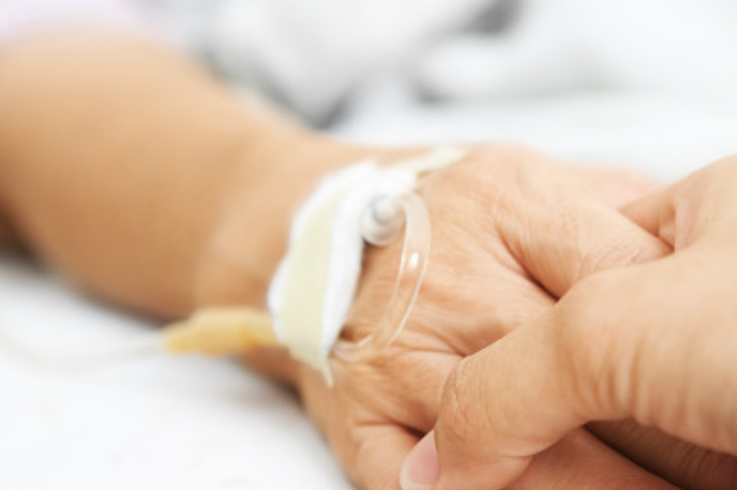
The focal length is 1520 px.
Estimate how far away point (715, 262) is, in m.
0.27
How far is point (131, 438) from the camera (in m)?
0.37
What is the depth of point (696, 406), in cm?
27.0
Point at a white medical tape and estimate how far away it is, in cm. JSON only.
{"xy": [340, 253], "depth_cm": 36.5}
